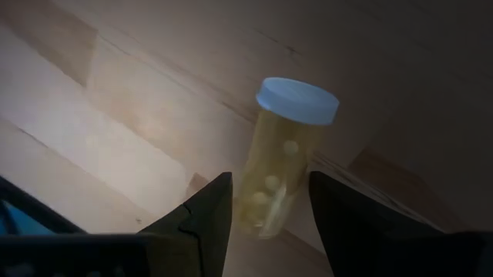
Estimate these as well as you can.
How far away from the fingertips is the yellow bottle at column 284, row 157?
0.019 m

